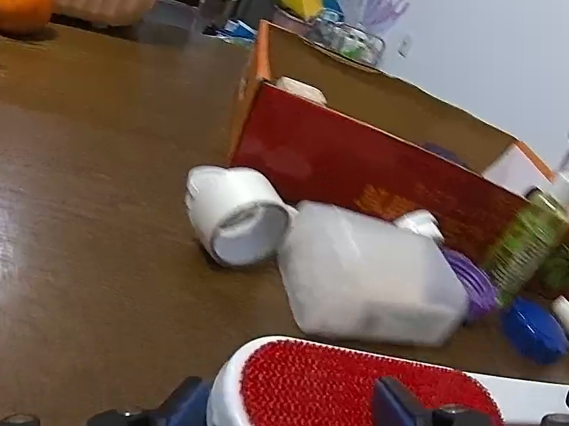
Were the white tape roll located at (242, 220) and the purple lid swapped, would the camera then see the purple lid to the left or right of the white tape roll?
Answer: left
Asked which side of the purple lid the white tape roll is on, which answer would be the truth, left or right?
Answer: left
